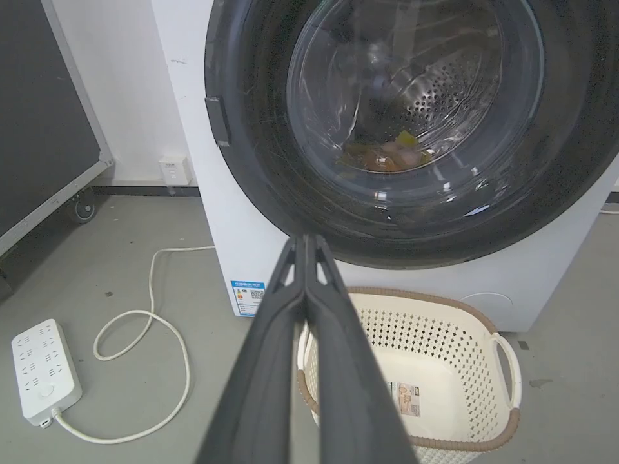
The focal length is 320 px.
Work out how far the point at x=530, y=258 is from the camera's viewpoint. Answer in a sentence.
Answer: The distance from the camera to the point at x=530, y=258 comes out to 51.6 cm.
Which is the more faraway one, the point at x=480, y=189 or the point at x=7, y=295? Answer in a sentence.
Answer: In terms of distance to the camera, between the point at x=480, y=189 and the point at x=7, y=295 the larger belongs to the point at x=7, y=295.
Which one's nearer, the point at x=171, y=344 or the point at x=118, y=185? Answer in a sentence.
Answer: Weighing the point at x=171, y=344 against the point at x=118, y=185 for camera distance, the nearer is the point at x=171, y=344.
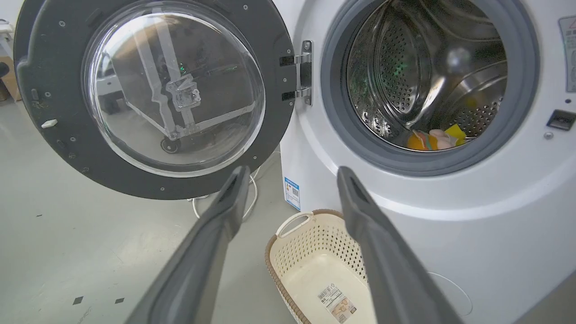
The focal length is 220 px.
Work out how far the white washing machine @ x=450, y=234 is from the camera's viewpoint. Answer in a sentence.
Answer: The distance from the camera to the white washing machine @ x=450, y=234 comes out to 38.6 cm.
Which is the more faraway one, the point at x=471, y=241 or the washing machine door @ x=278, y=112? Answer in a sentence.
Answer: In terms of distance to the camera, between the point at x=471, y=241 and the washing machine door @ x=278, y=112 the larger belongs to the washing machine door @ x=278, y=112.
